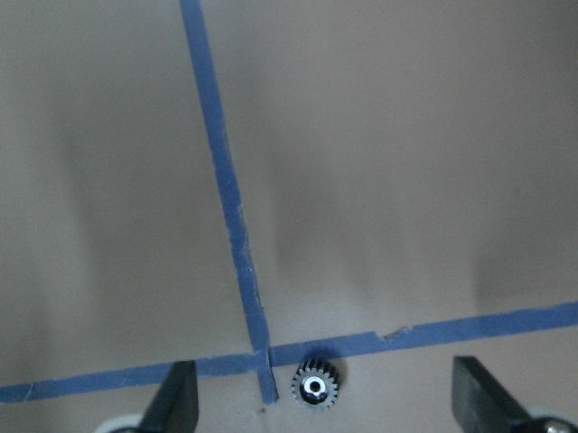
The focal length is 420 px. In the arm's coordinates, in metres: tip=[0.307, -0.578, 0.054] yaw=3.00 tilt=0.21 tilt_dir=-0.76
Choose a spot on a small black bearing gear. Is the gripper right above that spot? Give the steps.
Small black bearing gear: pixel (316, 379)
Spot straight below the gripper: (333, 328)
Error right in the image ≈ -0.009 m
Error up in the image ≈ -0.028 m
Image right, in the arm's axes = (cos(yaw), sin(yaw)) = (cos(3.00), sin(3.00)) = (-0.990, 0.141)
Image up, in the arm's axes = (-sin(yaw), cos(yaw)) = (-0.141, -0.990)
Move = error right × image right + error up × image up = -0.009 × (-0.990, 0.141) + (-0.028) × (-0.141, -0.990) = (0.013, 0.026) m
Goal = tip + move = (0.307, -0.578) + (0.013, 0.026) = (0.320, -0.552) m
Distance to move = √(0.013² + 0.026²) = 0.029 m
Lined up (within 0.02 m)? 0.029 ≥ 0.02, so no
